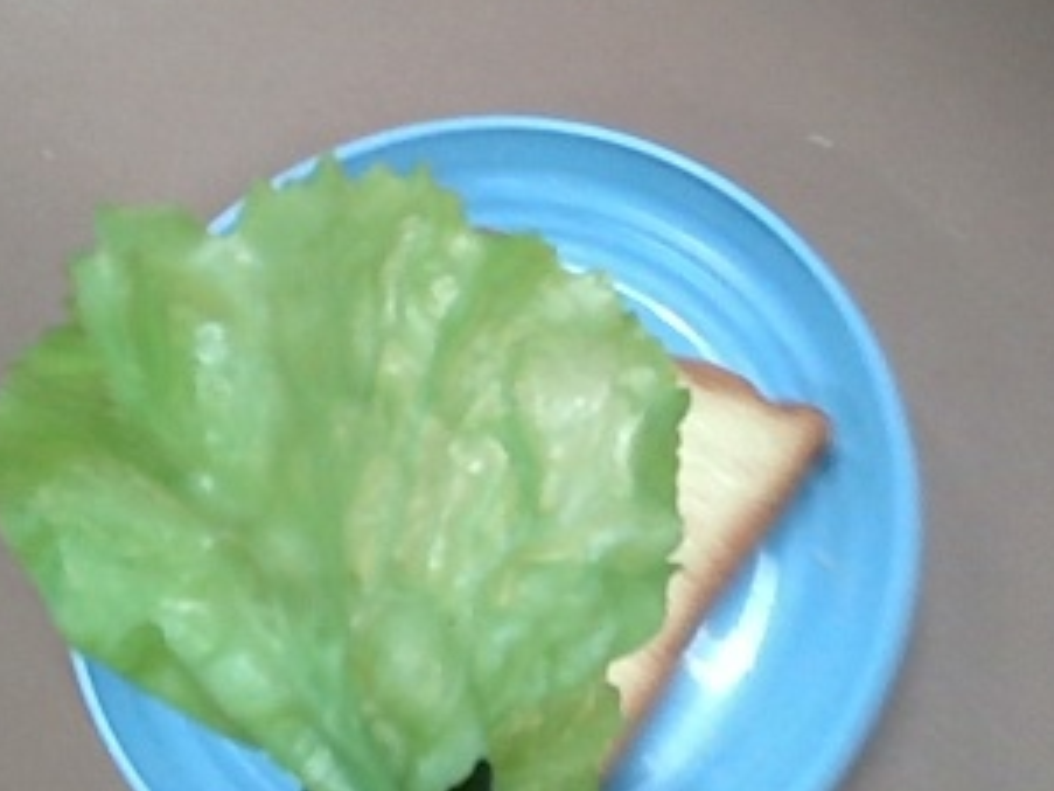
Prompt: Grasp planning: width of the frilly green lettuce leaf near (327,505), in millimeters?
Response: ~74 millimeters

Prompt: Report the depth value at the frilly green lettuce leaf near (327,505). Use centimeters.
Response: ~14.6 centimeters

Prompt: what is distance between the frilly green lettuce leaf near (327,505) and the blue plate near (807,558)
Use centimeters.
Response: ~19.3 centimeters

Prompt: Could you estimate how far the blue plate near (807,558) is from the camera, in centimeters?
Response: ~31.3 centimeters

